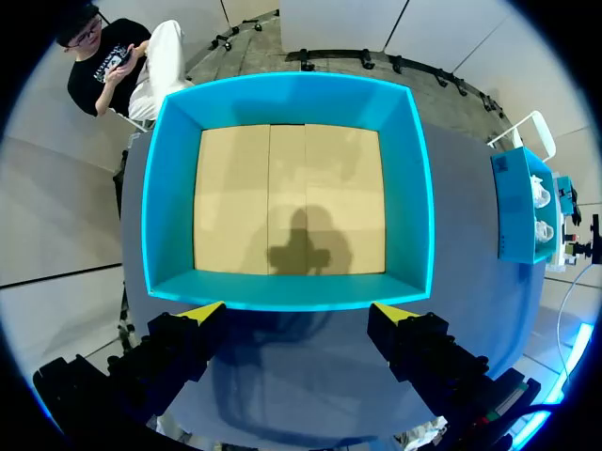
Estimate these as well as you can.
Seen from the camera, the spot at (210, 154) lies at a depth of 34 centimetres.
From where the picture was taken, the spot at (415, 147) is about 22 centimetres away.
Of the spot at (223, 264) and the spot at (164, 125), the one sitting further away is the spot at (223, 264).
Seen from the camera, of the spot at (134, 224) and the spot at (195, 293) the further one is the spot at (134, 224).
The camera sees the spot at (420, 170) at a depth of 22 centimetres.
